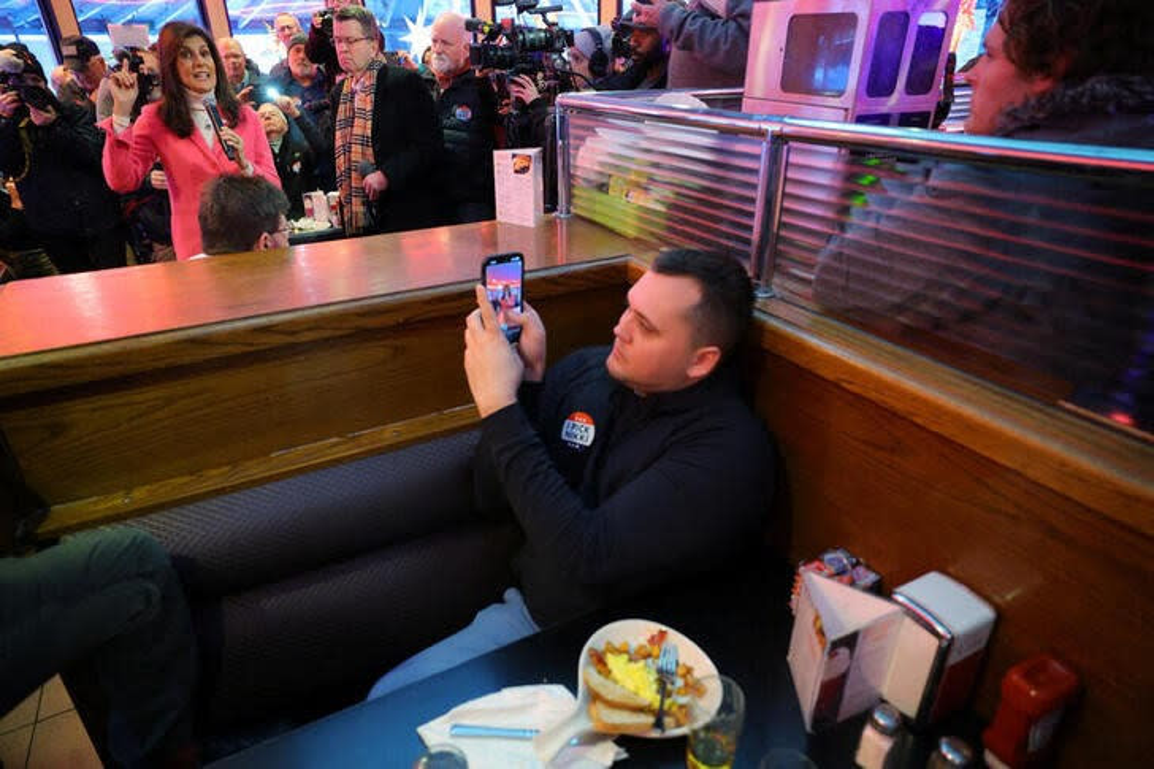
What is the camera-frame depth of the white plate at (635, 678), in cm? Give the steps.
Edges: (577, 678), (720, 678)
Actual size across the view ≈ 22.9 cm
Size in pixels = 720 - 577 = 143 px
Focal length ≈ 670 px
Distance = focal length · actual size / size in pixels = 670 · 22.9 / 143 = 107.3 cm
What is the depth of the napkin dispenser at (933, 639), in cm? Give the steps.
Edges: (935, 571), (935, 723)
Actual size across the view ≈ 22.5 cm
Size in pixels = 723 - 571 = 152 px
Distance = focal length · actual size / size in pixels = 670 · 22.5 / 152 = 99.2 cm
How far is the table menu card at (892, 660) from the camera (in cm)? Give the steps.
Edges: (788, 645), (988, 644)
Actual size across the view ≈ 29.6 cm
Size in pixels = √((988 - 788)² + (645 - 644)²) = 200 px
Distance = focal length · actual size / size in pixels = 670 · 29.6 / 200 = 99.2 cm
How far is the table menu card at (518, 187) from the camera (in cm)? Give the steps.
Edges: (517, 149), (520, 226)
Actual size across the view ≈ 23.6 cm
Size in pixels = √((520 - 517)² + (226 - 149)²) = 77 px
Distance = focal length · actual size / size in pixels = 670 · 23.6 / 77 = 205.4 cm
